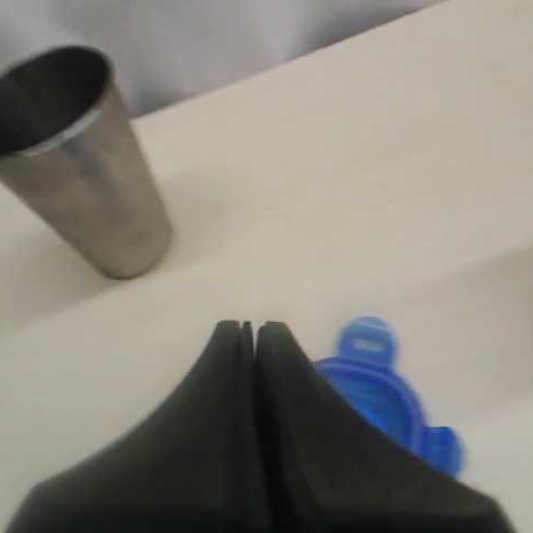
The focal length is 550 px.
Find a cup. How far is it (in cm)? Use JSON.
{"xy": [46, 124], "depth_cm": 34.3}
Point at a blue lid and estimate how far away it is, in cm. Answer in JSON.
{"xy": [362, 374], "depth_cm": 30.4}
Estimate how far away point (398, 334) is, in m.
0.317
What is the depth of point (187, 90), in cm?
48.4
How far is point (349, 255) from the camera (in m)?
0.353
